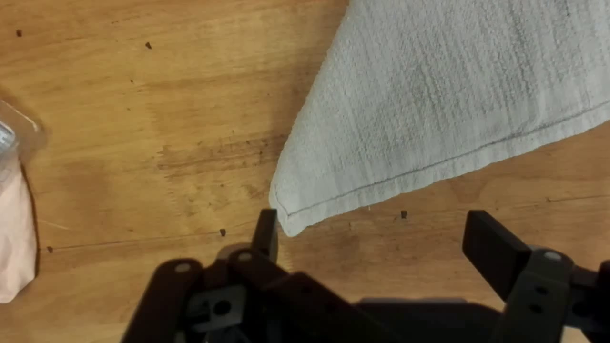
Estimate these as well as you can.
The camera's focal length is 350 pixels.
Operator: What's the range from the camera to the towel at pixel (452, 91)?
A) 0.118 m B) 0.219 m
Robot: B
Operator: Does the surface at (22, 199) or the surface at (359, 107) sit farther from the camera?
A) the surface at (22, 199) B) the surface at (359, 107)
Robot: A
Operator: Length of the straight line joining the towel at pixel (452, 91) and the surface at (268, 182)?
A) 0.065 m B) 0.139 m
Robot: B
Operator: Please verify whether the lens is less than 0.22 m from the surface at (24, 255).
A) Yes B) No
Robot: B
